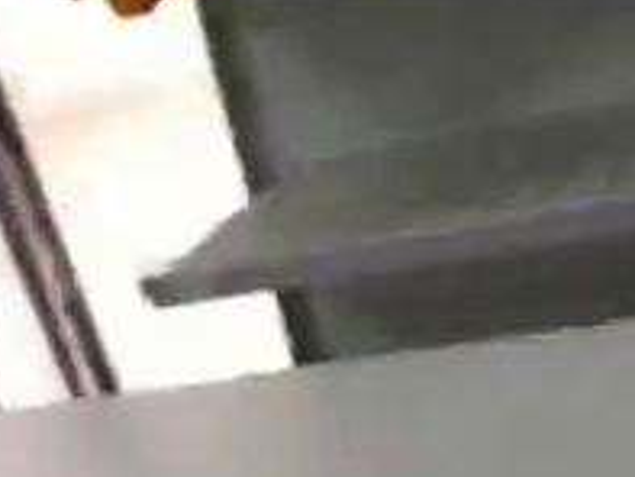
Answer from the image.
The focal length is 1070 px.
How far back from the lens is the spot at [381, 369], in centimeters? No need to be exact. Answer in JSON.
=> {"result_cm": 61}
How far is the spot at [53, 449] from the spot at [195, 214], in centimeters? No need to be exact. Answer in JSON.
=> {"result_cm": 131}
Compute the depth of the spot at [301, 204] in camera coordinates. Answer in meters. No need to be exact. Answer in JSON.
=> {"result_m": 1.35}
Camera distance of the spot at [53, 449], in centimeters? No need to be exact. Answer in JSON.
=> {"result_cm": 64}
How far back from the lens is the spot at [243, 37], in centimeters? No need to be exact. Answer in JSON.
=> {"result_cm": 150}
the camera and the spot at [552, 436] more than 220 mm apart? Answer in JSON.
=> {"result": true}
